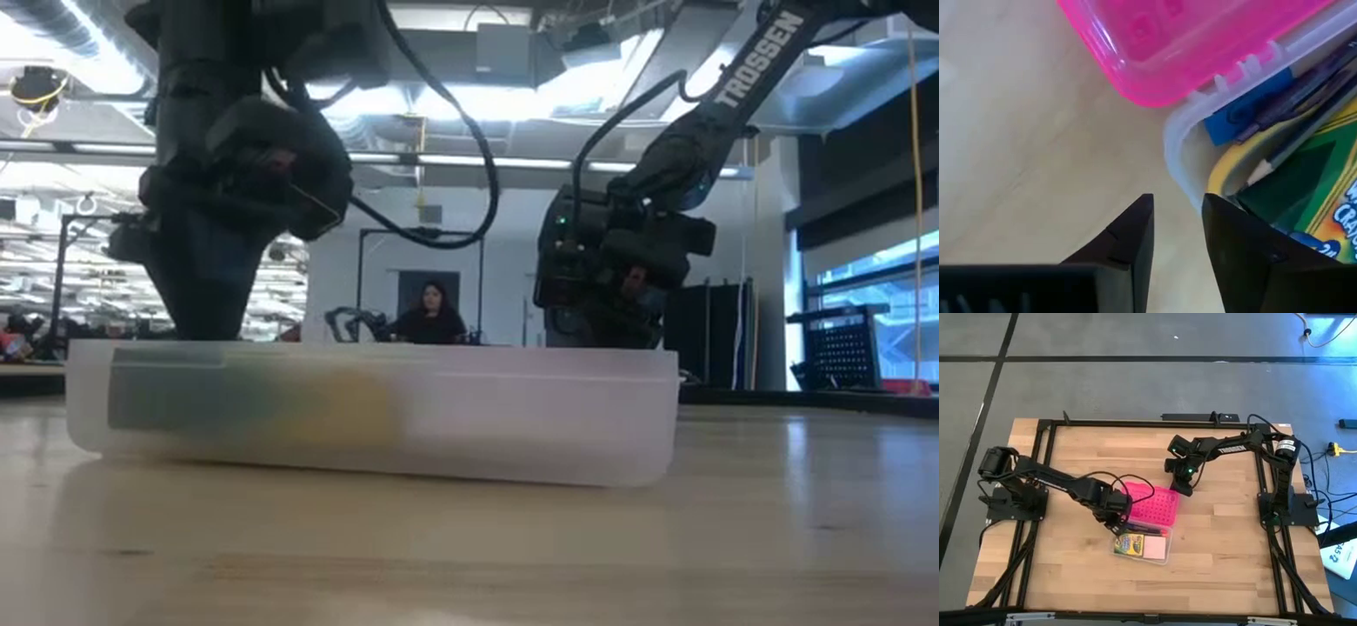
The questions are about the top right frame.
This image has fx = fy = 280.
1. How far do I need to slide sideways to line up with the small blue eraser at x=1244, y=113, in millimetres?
36 mm right.
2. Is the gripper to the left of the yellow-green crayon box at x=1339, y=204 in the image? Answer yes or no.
Yes.
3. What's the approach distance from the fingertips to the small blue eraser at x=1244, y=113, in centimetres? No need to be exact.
4 cm.
